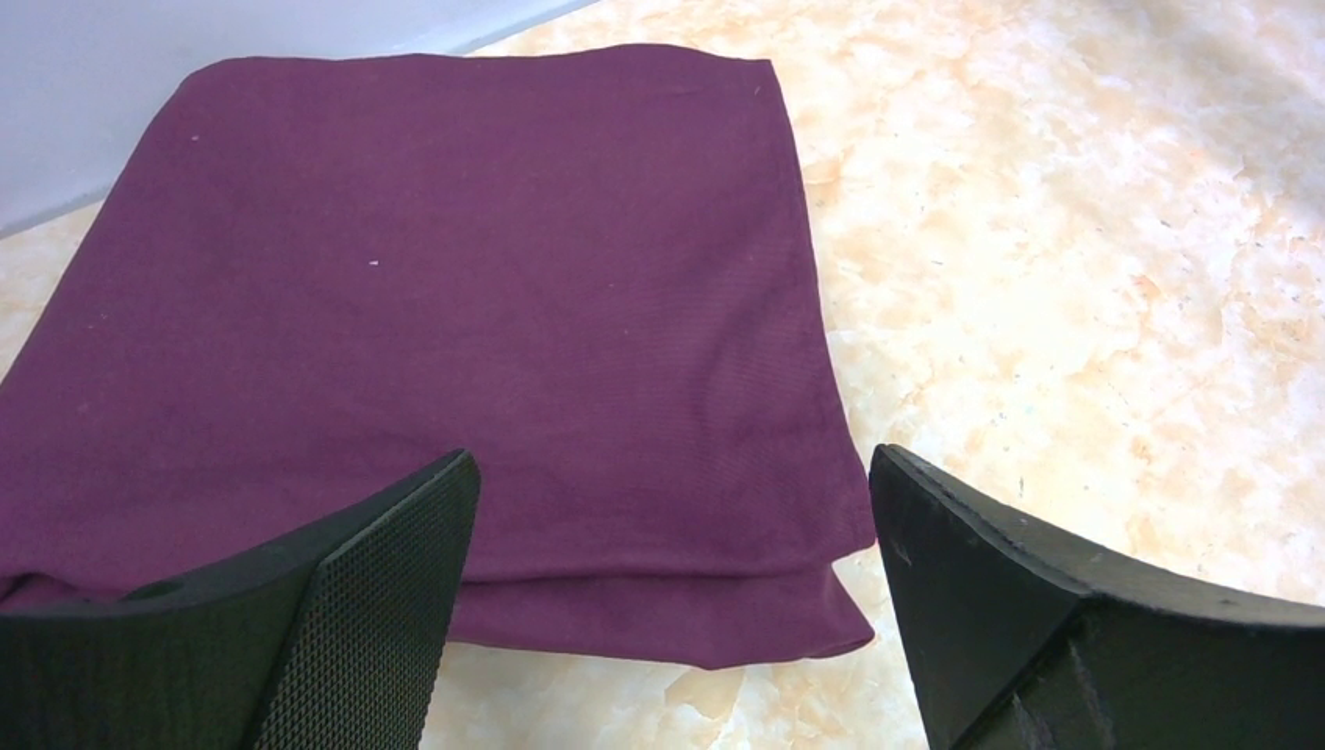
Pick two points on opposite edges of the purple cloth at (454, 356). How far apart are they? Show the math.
Actual size ≈ 35.6 cm
Edge pixels: (21, 356), (827, 356)
Size in the image = 827 − 21 = 806 px
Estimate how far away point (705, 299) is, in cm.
31.9
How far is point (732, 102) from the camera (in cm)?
37.6
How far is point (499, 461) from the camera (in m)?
0.29
